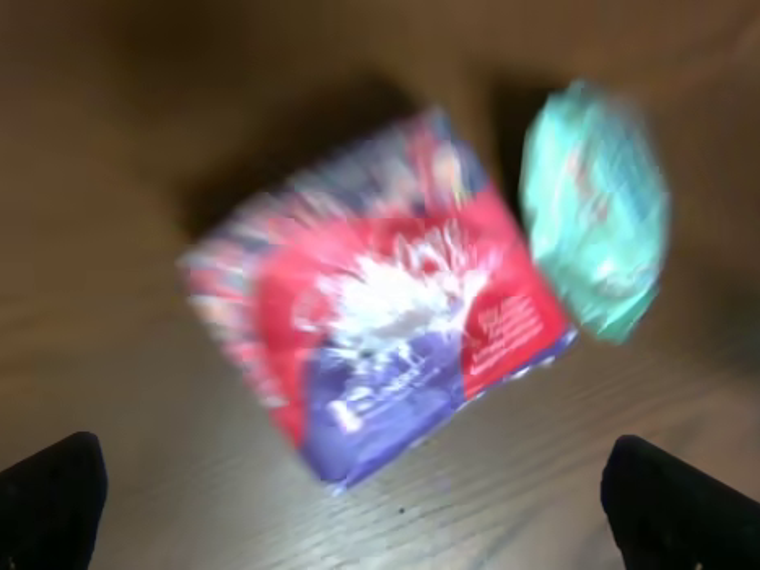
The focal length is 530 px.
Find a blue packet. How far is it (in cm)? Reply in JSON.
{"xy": [594, 196], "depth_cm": 26.3}
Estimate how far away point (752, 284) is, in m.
0.33
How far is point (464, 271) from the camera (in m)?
0.24
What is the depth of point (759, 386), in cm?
32.9
